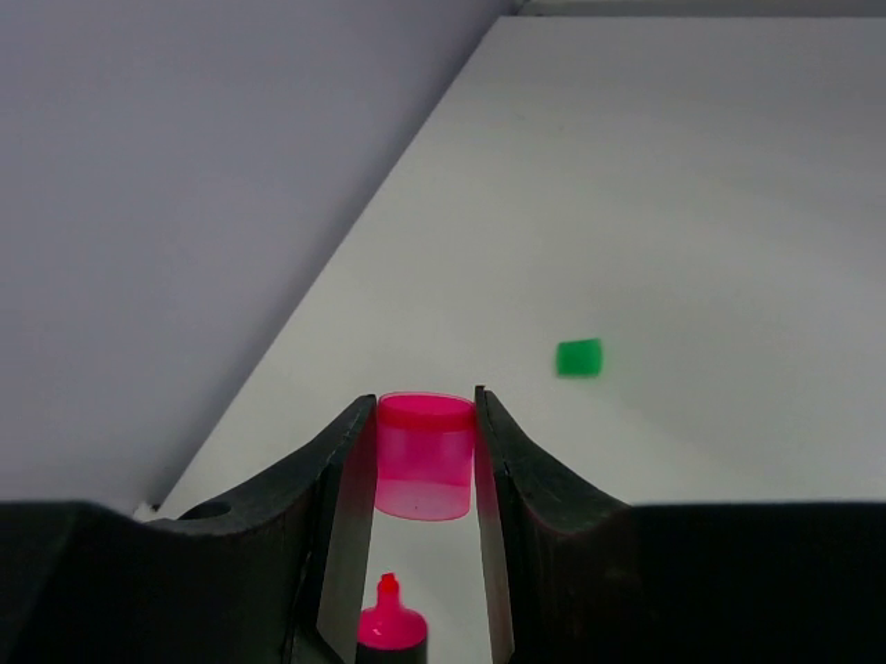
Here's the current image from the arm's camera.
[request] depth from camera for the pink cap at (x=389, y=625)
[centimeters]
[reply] 18.3 centimeters.
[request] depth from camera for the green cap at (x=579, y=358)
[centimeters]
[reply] 39.4 centimeters.
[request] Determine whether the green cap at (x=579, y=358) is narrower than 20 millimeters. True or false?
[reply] False.
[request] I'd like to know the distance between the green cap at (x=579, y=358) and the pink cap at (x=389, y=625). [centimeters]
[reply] 25.4 centimeters.
